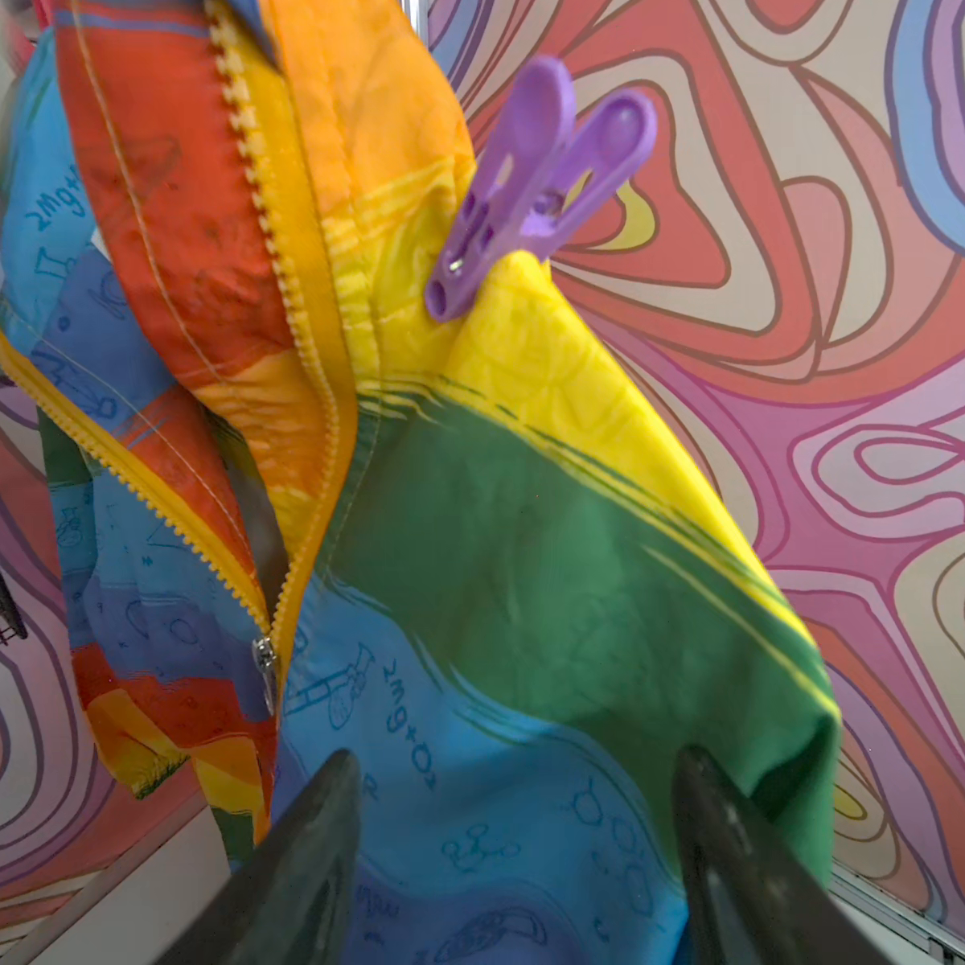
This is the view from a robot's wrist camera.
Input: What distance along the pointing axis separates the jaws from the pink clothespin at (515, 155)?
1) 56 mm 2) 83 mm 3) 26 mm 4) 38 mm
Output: 4
